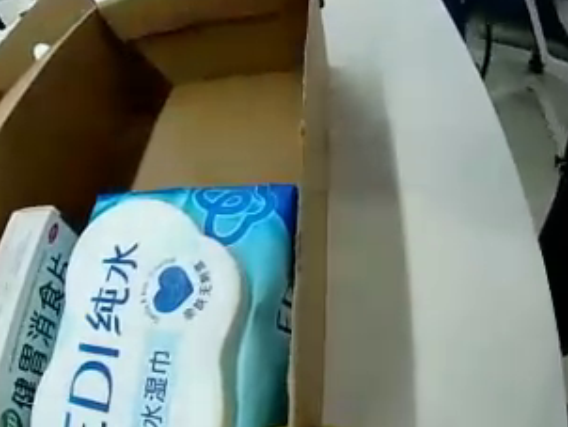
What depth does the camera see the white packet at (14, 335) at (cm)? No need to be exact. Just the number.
13
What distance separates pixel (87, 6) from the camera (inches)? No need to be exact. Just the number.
9
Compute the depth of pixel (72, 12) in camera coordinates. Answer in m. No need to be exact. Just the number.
0.24
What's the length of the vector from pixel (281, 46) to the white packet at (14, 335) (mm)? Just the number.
238
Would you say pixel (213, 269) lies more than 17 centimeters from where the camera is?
Nope.
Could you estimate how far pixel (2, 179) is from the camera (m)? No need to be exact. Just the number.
0.16
